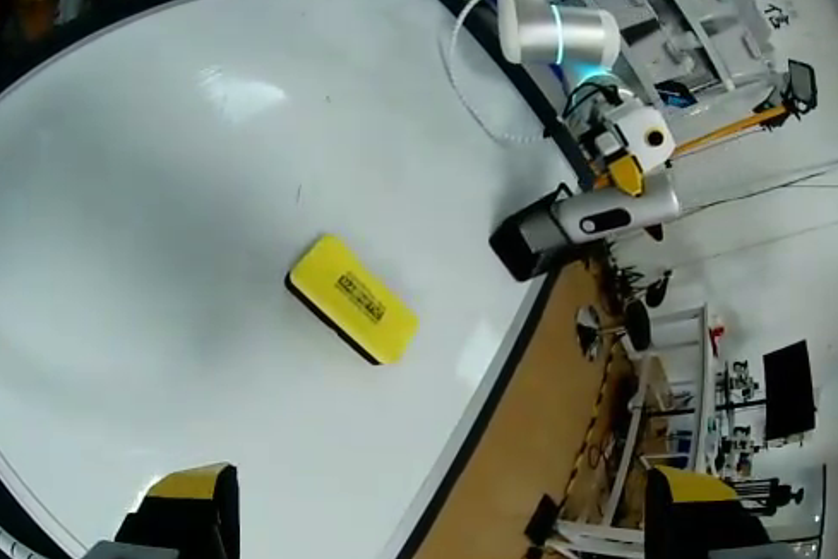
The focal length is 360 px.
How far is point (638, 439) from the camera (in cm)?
232.3
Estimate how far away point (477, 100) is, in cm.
49.4
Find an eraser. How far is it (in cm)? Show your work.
Location: (352, 300)
Edges: (303, 252), (403, 352)
Size in the image = √((403 - 303)² + (352 - 252)²) = 141 px
Actual size ≈ 11.2 cm
Depth = focal length × actual size / size in the image = 360 × 11.2 / 141 = 28.6 cm
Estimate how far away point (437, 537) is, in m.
1.198
